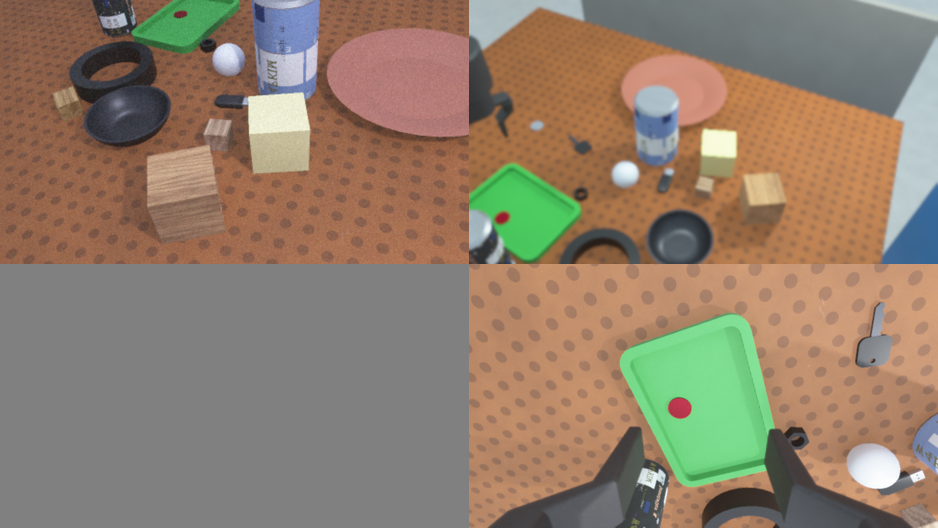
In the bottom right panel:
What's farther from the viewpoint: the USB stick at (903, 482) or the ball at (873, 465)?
It would be the USB stick.
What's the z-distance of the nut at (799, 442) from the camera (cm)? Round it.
It's about 22 centimetres away.
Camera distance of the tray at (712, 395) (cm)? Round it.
It's 20 centimetres away.
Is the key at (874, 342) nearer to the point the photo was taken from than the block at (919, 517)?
yes
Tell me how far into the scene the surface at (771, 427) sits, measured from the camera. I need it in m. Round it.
Maybe 0.21 metres.
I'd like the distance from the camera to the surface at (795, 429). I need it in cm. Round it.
Approximately 22 centimetres.
